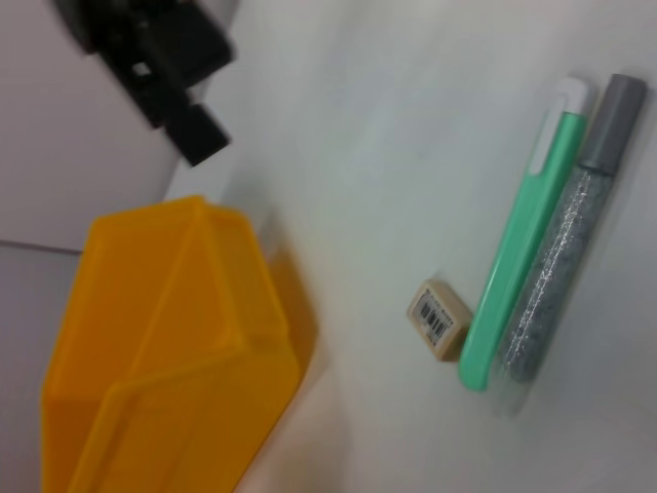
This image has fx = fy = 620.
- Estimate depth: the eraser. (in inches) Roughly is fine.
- 11 in
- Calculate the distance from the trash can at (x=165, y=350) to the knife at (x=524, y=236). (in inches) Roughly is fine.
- 13 in
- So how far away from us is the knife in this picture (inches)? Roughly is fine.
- 9 in
